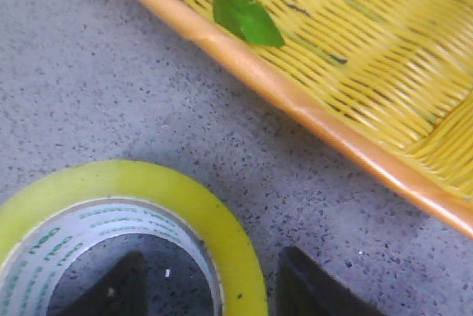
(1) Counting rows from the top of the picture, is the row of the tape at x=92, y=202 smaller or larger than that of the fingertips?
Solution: smaller
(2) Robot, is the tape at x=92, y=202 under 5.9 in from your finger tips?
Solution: yes
